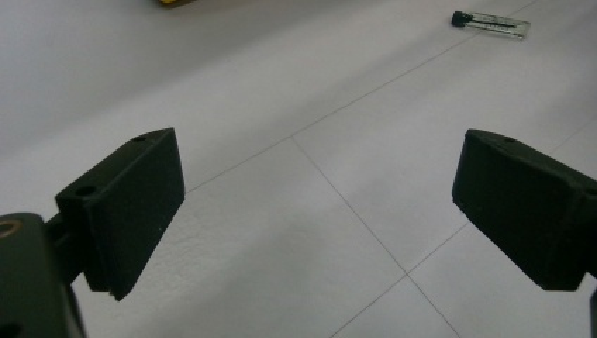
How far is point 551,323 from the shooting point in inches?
4.94

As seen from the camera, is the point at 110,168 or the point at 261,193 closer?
the point at 110,168

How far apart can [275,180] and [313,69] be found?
86mm

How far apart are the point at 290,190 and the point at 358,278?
52mm

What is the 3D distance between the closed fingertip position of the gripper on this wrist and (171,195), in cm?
4.7

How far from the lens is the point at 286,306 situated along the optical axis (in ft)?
0.415

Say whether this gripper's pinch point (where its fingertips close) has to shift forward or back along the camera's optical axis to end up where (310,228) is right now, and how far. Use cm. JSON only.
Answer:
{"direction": "forward", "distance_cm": 3.7}

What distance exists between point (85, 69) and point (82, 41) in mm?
31

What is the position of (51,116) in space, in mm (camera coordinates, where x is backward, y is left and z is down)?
(-177, 144, -31)

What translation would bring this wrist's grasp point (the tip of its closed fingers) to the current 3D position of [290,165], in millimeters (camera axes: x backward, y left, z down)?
(-54, 9, 3)

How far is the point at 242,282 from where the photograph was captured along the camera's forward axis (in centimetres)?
13.1

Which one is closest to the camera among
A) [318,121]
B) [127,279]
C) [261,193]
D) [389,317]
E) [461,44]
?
[127,279]

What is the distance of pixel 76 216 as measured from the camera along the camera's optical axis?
6.1cm

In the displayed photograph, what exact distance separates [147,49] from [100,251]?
0.611 ft

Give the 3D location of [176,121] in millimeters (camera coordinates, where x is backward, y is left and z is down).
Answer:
(-176, 70, -27)

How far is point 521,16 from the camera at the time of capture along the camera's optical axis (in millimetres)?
234

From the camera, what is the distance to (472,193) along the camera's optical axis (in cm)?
7.2

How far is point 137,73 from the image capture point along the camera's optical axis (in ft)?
0.641

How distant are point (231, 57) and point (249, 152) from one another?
0.262ft

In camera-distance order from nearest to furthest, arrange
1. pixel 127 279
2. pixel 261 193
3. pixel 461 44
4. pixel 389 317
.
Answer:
pixel 127 279
pixel 389 317
pixel 261 193
pixel 461 44

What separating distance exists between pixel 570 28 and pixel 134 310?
0.332 metres

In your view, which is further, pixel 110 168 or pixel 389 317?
pixel 389 317

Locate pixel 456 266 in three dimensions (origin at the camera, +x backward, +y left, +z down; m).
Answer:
(-0.137, -0.071, 0.044)

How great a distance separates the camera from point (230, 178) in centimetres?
15.7

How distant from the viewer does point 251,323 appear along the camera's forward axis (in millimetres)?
123

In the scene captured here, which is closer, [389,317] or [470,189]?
[470,189]

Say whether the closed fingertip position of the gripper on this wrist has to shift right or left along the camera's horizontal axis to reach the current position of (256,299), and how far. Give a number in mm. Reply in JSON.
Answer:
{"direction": "left", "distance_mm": 22}
